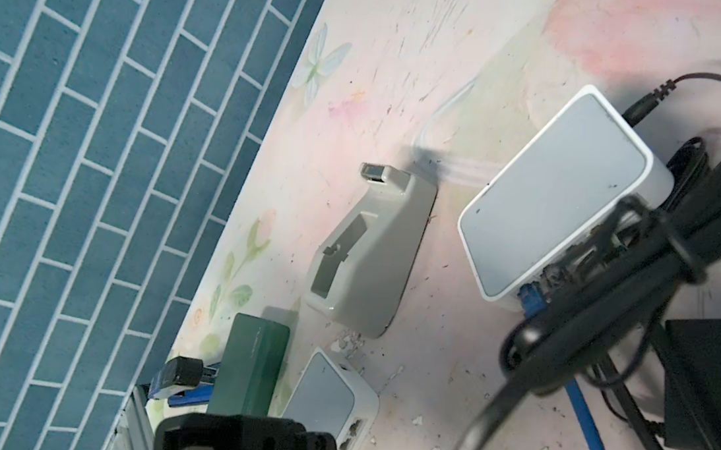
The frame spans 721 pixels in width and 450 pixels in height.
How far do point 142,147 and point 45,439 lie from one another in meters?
0.41

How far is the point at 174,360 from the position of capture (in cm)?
45.7

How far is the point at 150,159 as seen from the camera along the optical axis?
0.62 m

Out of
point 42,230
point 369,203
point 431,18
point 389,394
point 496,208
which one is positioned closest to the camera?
point 496,208

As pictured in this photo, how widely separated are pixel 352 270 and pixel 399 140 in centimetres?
14.3

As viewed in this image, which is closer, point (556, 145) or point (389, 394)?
point (556, 145)

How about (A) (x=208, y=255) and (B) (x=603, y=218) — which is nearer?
(B) (x=603, y=218)

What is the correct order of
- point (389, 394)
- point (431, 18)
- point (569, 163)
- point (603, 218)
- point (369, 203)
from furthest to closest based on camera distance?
1. point (431, 18)
2. point (369, 203)
3. point (389, 394)
4. point (569, 163)
5. point (603, 218)

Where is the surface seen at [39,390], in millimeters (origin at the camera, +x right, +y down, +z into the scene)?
(-431, 212, 607)

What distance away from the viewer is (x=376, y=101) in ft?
1.49

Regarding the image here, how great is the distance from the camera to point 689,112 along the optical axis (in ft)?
0.74

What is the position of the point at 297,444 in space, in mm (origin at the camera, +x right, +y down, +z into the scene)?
(-24, 82, 169)

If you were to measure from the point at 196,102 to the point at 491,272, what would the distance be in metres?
0.52

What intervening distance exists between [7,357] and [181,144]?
33.6cm

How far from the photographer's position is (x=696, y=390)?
0.510 ft

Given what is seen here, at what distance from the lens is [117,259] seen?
62.5cm

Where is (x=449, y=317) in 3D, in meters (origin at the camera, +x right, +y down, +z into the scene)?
(0.060, 0.059, 0.290)

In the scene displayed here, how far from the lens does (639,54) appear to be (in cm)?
26.1

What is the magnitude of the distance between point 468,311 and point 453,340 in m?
0.02

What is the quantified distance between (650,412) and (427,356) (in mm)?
135

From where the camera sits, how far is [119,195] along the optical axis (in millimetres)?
611

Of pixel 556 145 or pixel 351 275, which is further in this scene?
pixel 351 275

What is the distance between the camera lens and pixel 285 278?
1.524 feet
